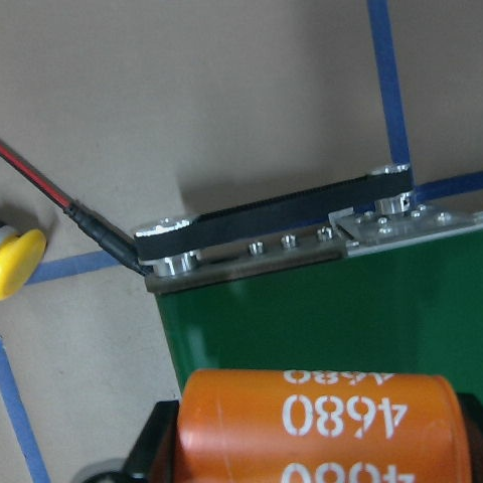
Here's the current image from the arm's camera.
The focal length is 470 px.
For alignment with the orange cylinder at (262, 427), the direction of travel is left.
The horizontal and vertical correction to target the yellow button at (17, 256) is 0.13 m to the left and 0.04 m up.
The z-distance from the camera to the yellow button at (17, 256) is 0.22 m.
